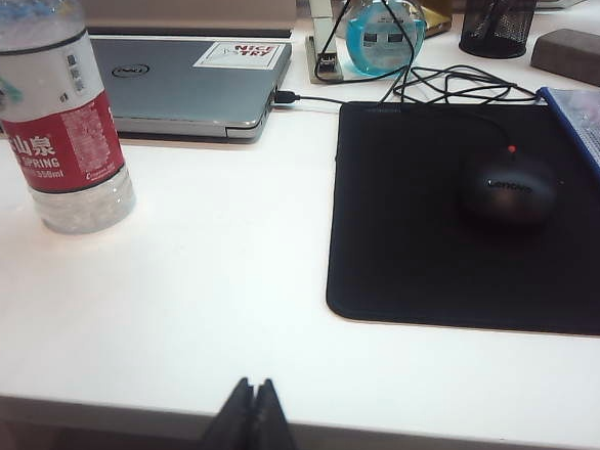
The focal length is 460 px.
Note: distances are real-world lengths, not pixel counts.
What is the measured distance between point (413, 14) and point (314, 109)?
15.6 cm

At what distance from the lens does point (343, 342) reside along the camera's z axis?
24.4cm

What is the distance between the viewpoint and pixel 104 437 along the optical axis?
22.8 cm

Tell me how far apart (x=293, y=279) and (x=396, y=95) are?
29.0 cm

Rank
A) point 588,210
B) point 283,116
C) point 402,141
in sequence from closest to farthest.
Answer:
point 588,210 → point 402,141 → point 283,116

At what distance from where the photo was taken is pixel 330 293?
0.268 meters

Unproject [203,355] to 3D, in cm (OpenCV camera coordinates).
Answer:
(-4.9, 6.7, 23.9)

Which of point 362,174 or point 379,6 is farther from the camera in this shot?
point 379,6

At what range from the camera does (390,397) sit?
0.717 ft

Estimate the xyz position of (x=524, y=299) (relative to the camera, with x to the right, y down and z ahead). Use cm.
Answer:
(12.4, 4.1, 26.0)

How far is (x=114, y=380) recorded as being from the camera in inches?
9.00

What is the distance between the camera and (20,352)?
0.244m

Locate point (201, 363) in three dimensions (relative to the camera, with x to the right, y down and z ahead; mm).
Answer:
(-50, 70, 235)

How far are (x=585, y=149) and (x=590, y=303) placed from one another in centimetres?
15.8

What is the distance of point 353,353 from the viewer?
23.8 centimetres

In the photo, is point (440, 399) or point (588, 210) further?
point (588, 210)

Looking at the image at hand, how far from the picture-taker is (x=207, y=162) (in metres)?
0.392

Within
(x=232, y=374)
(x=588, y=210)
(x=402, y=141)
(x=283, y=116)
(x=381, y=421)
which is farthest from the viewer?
(x=283, y=116)

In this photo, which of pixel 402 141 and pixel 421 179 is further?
pixel 402 141

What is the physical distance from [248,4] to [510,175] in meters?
0.548

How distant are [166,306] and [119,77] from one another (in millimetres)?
321

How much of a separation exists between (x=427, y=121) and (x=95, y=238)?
30.2 cm

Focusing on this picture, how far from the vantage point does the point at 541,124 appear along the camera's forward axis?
0.421 metres
